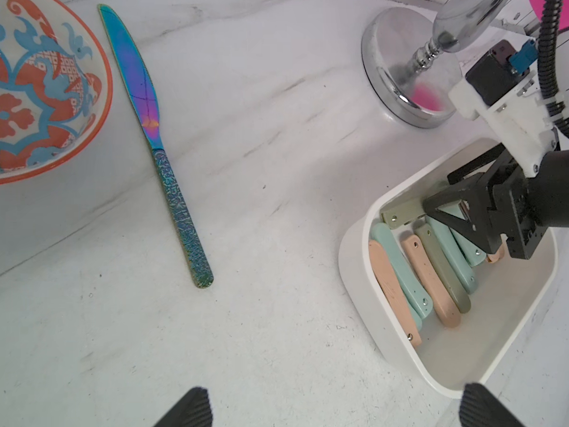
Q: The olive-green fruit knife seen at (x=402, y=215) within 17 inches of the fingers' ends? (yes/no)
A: Yes.
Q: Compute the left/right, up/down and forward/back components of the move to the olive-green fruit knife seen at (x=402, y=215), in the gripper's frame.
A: Right 3.2 inches / down 2.3 inches / forward 9.1 inches.
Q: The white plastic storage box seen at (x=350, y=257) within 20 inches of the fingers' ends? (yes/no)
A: Yes.
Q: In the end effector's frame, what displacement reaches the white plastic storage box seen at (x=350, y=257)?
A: Right 0.8 inches / down 2.0 inches / forward 5.9 inches.
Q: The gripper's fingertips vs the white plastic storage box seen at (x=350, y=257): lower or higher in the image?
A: Lower.
